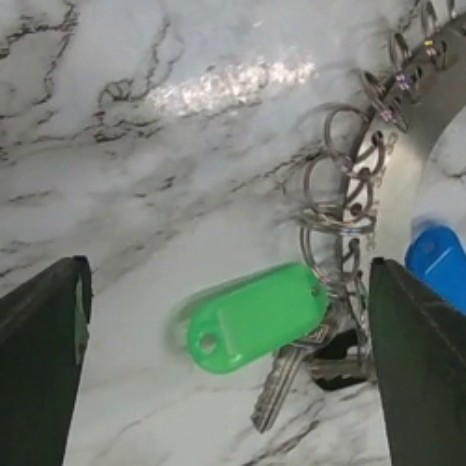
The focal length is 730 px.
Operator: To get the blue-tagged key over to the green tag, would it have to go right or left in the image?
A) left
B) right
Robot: A)
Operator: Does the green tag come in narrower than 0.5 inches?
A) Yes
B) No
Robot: B)
